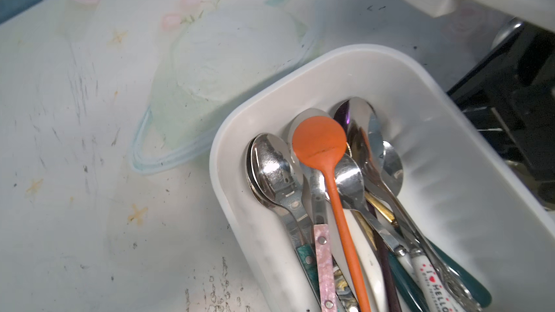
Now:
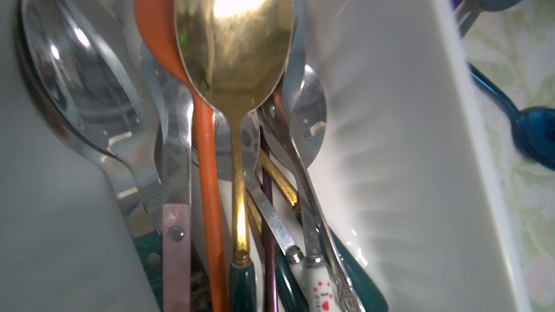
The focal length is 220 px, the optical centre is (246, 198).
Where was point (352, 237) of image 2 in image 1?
[442, 241]
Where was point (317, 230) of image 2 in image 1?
[413, 234]
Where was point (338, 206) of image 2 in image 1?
[425, 220]
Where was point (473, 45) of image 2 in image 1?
hidden
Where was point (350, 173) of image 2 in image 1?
[429, 198]
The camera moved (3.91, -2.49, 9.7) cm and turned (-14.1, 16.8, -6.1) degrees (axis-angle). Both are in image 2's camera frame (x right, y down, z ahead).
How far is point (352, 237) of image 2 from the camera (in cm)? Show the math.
In image 1: (442, 241)
Lens distortion: small
Without the rotation = (442, 241) rotated by (14.1, -16.8, 6.1) degrees = (343, 197)
Disparity in y = 197 − 237 = -40 px
Pixels from centre = 197 − 198 = -1 px
Depth = (focal length × move down − pixels from centre × move ahead) / disparity = (220 × (-2.49) − (-1) × 9.7) / (-40) = (-547.8 − (-9.7)) / (-40) = -538.1 / (-40) = 13.5 cm
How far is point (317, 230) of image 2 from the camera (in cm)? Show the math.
In image 1: (413, 234)
Lens distortion: small
Without the rotation = (413, 234) rotated by (14.1, -16.8, 6.1) degrees = (325, 190)
Disparity in y = 190 − 230 = -40 px
Pixels from centre = 190 − 198 = -8 px
Depth = (focal length × move down − pixels from centre × move ahead) / disparity = (220 × (-2.49) − (-8) × 9.7) / (-40) = (-547.8 − (-77.6)) / (-40) = -470.2 / (-40) = 11.8 cm
